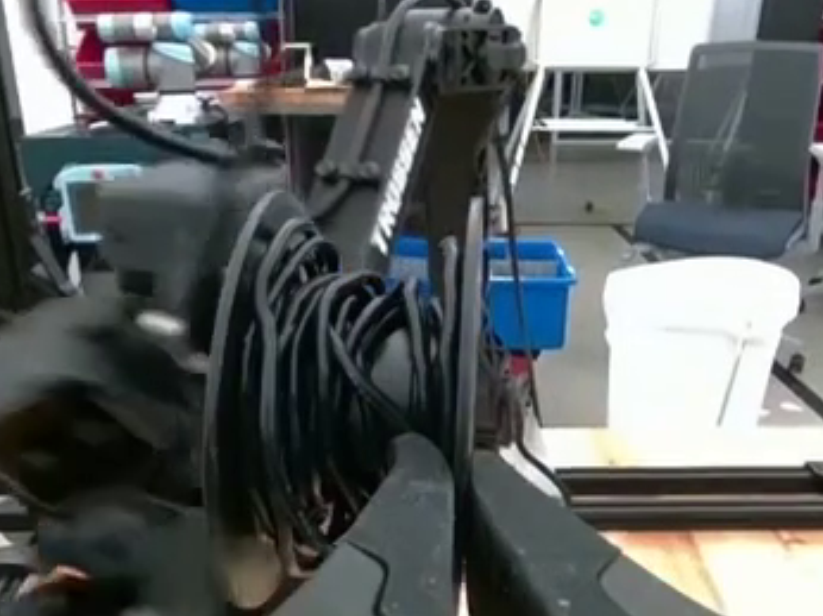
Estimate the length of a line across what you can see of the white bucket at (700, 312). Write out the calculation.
Real size ≈ 37.9 cm
Edges: (607, 342), (778, 342)
Size in pixels = 778 - 607 = 171 px
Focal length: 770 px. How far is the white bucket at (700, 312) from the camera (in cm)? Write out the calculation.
Depth = focal length * real size / size in pixels = 770 * 37.9 / 171 = 170.7 cm
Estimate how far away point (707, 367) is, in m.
1.70
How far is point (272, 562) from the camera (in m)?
0.13
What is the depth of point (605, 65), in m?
4.61
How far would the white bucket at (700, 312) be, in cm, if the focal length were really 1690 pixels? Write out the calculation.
Depth = focal length * real size / size in pixels = 1690 * 37.9 / 171 = 374.6 cm
